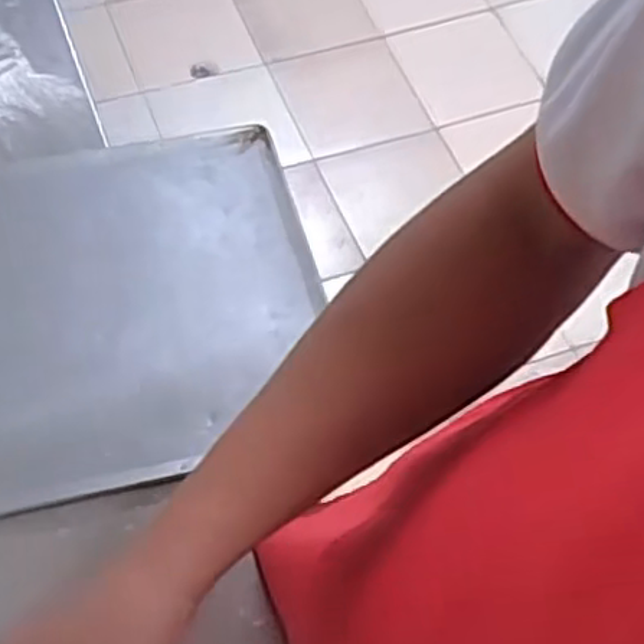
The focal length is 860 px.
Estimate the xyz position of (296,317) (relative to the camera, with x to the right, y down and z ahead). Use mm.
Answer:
(-23, -3, 724)

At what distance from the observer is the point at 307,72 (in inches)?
81.30

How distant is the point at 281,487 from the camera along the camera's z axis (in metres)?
0.40

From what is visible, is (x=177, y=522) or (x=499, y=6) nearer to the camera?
(x=177, y=522)

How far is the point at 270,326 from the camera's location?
726 millimetres

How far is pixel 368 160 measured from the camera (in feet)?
6.37

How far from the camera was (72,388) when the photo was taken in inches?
26.90

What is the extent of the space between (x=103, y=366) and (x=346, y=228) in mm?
1130

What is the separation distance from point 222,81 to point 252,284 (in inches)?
53.68

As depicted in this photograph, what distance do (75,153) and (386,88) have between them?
1380 millimetres

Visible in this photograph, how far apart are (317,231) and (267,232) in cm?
101.7

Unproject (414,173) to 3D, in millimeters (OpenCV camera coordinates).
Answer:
(194, -319, 1913)

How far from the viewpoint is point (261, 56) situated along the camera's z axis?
203.9 centimetres

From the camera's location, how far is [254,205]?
0.79 metres

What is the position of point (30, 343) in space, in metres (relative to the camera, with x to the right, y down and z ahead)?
(-0.244, 0.018, 0.700)

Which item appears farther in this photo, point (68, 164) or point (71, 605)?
point (68, 164)

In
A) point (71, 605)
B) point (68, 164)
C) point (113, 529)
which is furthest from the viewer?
point (68, 164)

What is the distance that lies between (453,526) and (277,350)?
0.37 metres

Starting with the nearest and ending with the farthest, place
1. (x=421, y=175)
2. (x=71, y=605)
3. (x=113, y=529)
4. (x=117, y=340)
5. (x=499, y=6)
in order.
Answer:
(x=71, y=605) < (x=113, y=529) < (x=117, y=340) < (x=421, y=175) < (x=499, y=6)

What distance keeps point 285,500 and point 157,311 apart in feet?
1.20

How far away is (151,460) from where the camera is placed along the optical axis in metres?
0.65

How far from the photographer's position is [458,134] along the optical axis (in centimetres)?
201.6

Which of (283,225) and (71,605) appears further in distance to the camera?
(283,225)
